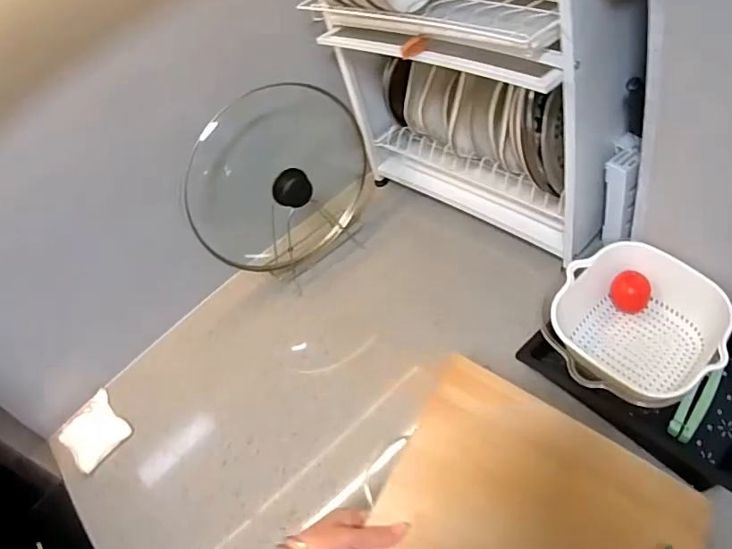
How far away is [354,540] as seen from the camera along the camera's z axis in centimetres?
45.1

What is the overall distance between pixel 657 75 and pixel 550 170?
0.247 metres

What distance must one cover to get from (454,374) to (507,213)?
0.426 m

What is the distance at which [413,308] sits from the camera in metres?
0.865

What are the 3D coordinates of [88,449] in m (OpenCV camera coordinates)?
(-0.467, 0.276, 0.804)

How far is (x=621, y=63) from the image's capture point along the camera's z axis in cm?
64.7

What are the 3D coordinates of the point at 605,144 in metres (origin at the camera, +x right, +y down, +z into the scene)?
(0.338, -0.197, 0.725)

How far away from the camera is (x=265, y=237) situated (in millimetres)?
1053

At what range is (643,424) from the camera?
637 mm

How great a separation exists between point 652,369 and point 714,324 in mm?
121

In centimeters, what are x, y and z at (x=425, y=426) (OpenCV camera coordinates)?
(5.9, 14.9, 52.5)

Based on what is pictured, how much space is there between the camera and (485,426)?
52.1 cm

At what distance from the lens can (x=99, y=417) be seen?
2.796ft

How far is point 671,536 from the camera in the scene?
503 mm

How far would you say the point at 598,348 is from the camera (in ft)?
2.364

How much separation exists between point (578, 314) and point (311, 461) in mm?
430
